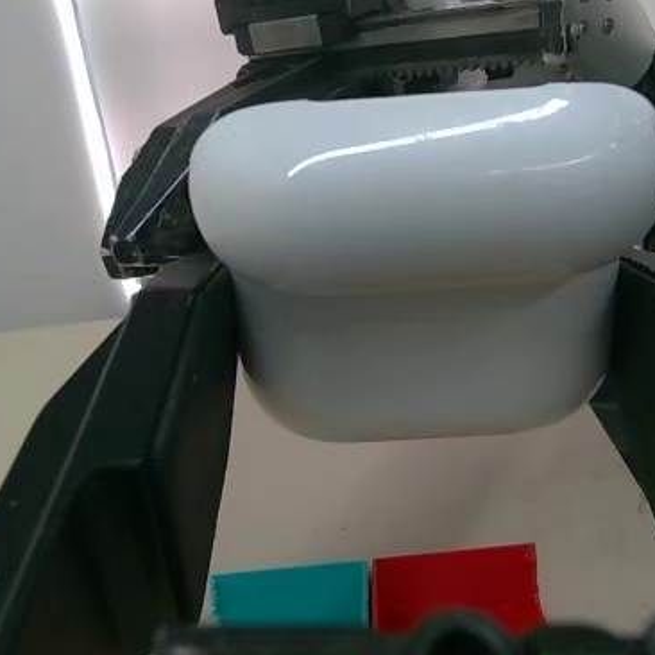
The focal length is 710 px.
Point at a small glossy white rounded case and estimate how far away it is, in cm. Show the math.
Pixel: (419, 249)
Endpoints: (235, 278), (623, 251)
Size in the image = sqrt((623 - 235)^2 + (278 - 251)^2) = 389 px
True size: about 4.5 cm
Depth = focal length * true size / size in the image = 710 * 4.5 / 389 = 8.2 cm
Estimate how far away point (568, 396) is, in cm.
9.1
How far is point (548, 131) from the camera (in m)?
0.076
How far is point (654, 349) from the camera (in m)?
0.082
